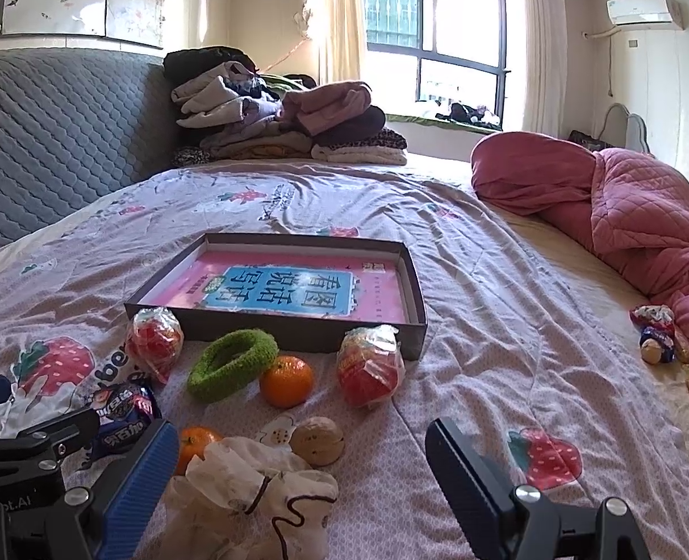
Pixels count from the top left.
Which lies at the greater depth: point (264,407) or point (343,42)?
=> Of point (264,407) and point (343,42), the one with the larger depth is point (343,42).
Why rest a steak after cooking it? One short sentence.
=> Resting helps the meat keep its juices when it is cut.
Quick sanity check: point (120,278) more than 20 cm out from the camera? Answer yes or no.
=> yes
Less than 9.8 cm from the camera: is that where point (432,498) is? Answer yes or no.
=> no
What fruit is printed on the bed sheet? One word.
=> Strawberry
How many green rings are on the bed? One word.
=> One
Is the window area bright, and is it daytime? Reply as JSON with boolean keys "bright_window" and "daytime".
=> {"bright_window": true, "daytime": true}
